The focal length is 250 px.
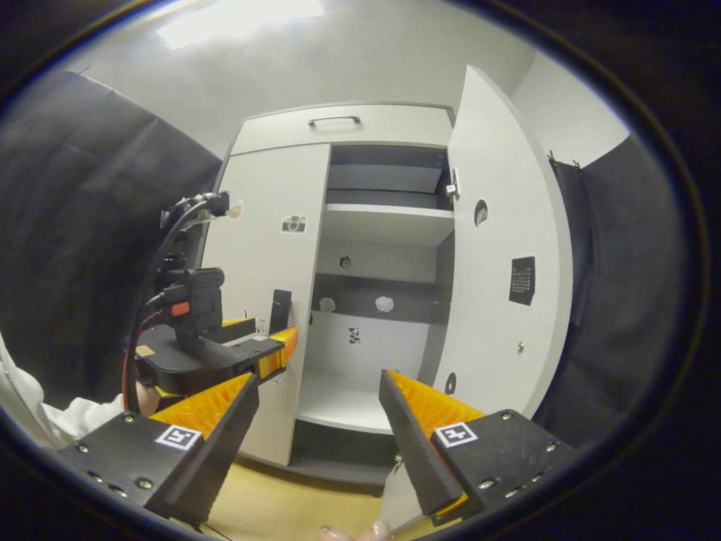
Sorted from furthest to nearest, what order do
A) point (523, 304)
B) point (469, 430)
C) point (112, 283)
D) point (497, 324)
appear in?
point (112, 283)
point (497, 324)
point (523, 304)
point (469, 430)

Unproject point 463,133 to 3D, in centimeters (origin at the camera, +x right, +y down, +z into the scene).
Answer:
(15.7, -21.8, 26.9)

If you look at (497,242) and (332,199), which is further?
(332,199)

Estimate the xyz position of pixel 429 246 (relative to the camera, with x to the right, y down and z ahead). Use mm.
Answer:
(192, -73, 638)

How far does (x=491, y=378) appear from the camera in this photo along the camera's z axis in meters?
0.17

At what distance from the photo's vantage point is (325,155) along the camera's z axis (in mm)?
421

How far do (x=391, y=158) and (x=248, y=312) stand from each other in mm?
454

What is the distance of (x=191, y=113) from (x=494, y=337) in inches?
63.66

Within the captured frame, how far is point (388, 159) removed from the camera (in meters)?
0.47

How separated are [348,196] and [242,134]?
14.37 inches

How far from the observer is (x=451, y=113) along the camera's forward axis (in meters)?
0.41

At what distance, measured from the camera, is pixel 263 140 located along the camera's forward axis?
0.45m

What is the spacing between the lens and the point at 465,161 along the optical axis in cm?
28.6

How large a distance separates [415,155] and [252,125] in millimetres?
413

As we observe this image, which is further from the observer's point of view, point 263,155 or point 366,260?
point 366,260

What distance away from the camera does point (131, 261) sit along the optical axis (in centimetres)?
56.0

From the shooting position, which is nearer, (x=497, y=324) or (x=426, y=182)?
(x=497, y=324)

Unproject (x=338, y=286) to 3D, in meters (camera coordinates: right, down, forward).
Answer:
(-0.063, 0.053, 0.693)

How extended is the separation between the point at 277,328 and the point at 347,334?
0.36 meters

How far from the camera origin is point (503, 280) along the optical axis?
0.19 metres

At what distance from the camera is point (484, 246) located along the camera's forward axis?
237 millimetres

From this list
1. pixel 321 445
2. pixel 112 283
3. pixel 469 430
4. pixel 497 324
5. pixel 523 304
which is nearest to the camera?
pixel 469 430

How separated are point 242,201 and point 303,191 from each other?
131 mm
